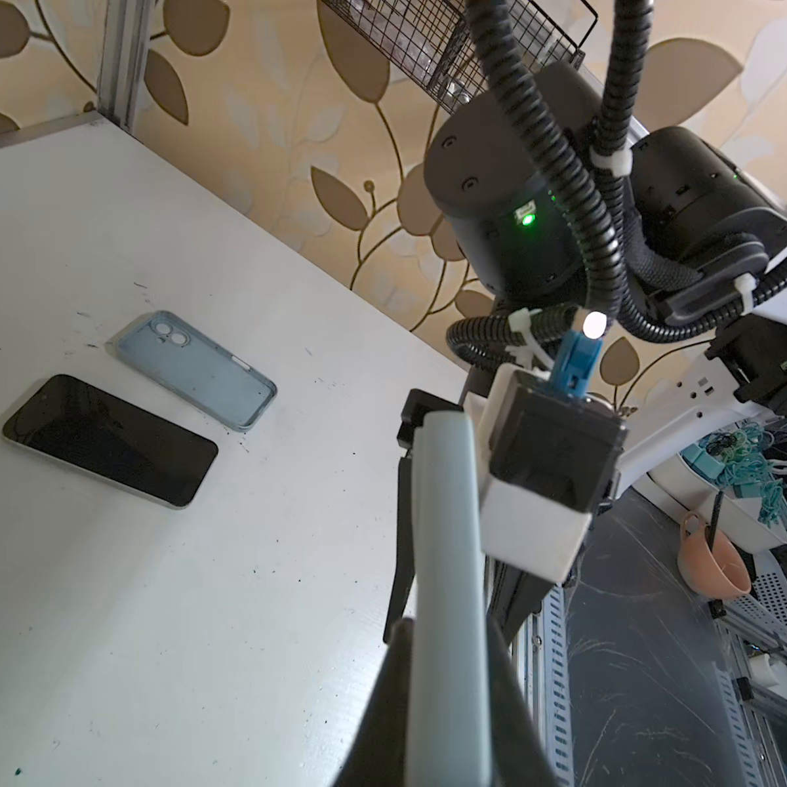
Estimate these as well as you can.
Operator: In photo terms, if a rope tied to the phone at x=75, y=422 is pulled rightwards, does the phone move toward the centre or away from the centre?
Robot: toward the centre
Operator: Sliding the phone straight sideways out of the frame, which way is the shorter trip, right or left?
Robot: left
